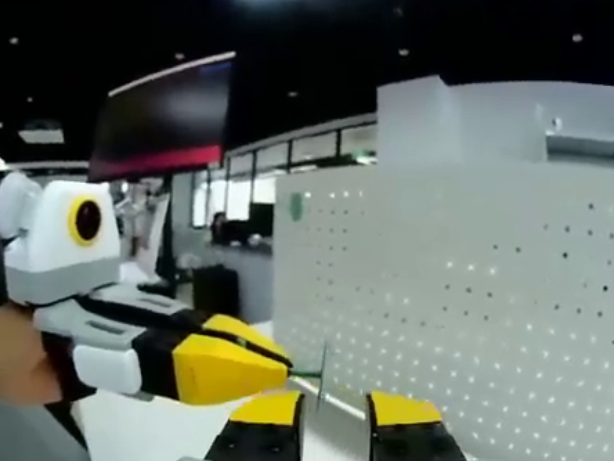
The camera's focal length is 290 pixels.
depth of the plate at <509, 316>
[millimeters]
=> Maybe 238 millimeters.
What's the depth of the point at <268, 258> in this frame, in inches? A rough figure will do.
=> I'd estimate 93 inches.
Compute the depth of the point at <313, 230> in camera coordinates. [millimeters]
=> I'd say 450 millimeters.
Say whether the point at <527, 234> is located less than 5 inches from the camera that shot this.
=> No.
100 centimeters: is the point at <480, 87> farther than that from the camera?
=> Yes.
